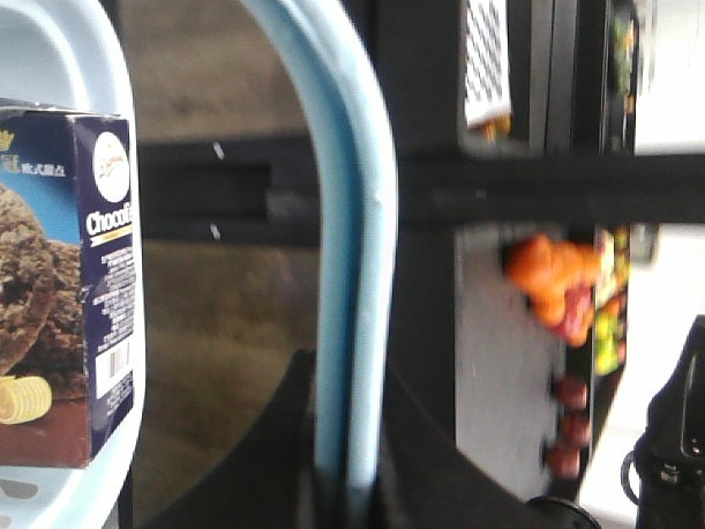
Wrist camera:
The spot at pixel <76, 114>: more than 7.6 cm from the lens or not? Yes
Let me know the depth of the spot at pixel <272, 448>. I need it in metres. 0.080
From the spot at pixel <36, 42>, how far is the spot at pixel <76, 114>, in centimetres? 3.3
